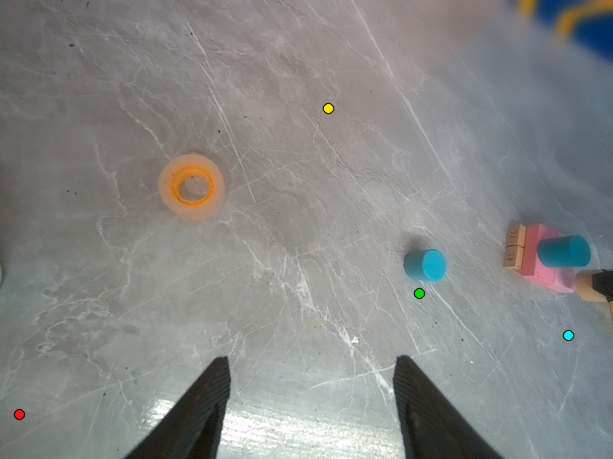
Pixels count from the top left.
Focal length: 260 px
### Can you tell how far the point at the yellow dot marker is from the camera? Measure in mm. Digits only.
285

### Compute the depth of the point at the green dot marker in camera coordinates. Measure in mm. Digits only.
273

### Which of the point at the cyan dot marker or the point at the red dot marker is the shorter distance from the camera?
point at the red dot marker

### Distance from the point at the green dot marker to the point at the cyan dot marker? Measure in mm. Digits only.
213

